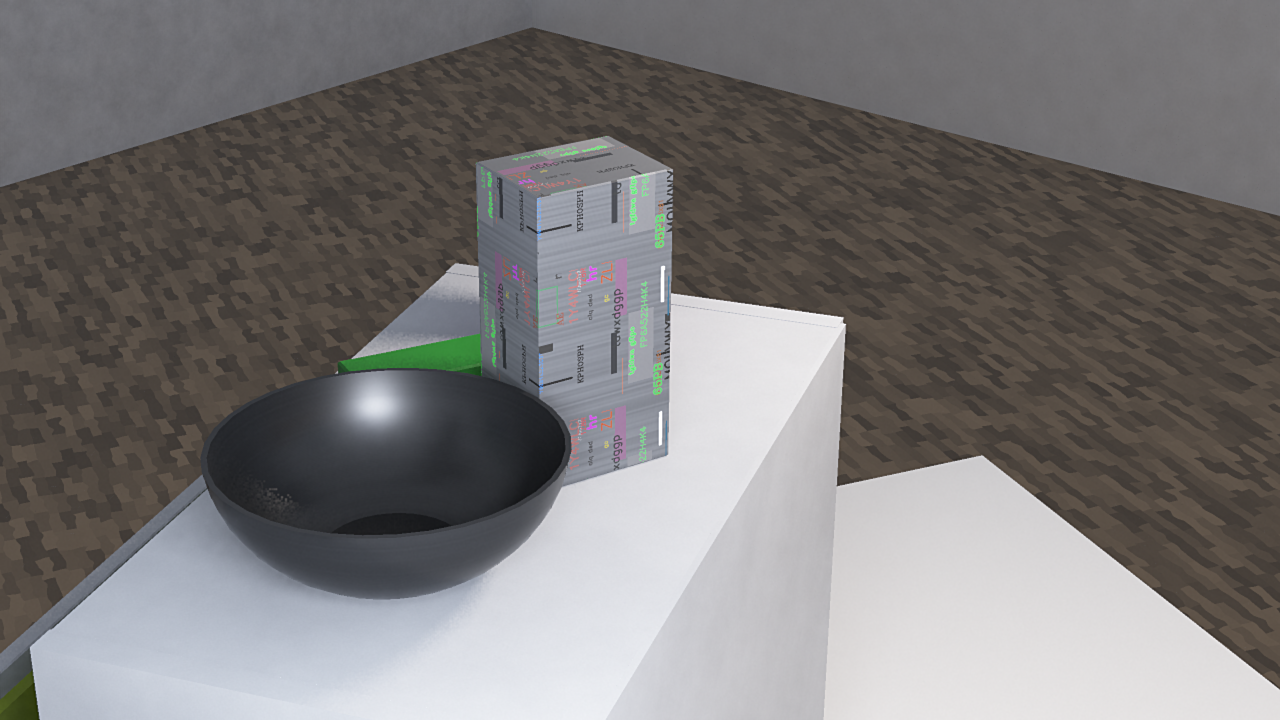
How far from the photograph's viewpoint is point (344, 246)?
4.300 m

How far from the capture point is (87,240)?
14.165ft

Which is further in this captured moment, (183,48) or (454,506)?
(183,48)

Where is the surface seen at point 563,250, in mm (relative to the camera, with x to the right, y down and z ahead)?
(-38, -55, 1021)

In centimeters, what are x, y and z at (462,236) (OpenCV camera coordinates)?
(-37.7, -26.2, 435.7)

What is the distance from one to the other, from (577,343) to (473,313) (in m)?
0.245

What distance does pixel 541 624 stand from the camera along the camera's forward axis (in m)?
0.956

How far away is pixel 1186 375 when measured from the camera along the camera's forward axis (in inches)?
148.14

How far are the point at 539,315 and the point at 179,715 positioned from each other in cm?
26.3

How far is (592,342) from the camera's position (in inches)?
41.45

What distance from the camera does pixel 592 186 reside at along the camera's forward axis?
1.017m

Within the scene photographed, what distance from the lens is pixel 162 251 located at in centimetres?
426.6

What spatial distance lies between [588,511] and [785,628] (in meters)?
0.225

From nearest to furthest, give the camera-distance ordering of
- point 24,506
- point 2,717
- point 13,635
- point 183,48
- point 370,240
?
1. point 2,717
2. point 13,635
3. point 24,506
4. point 370,240
5. point 183,48

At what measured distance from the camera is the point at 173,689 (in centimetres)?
91.6

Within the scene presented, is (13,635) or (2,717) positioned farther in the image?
(13,635)

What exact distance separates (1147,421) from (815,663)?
2.383 metres
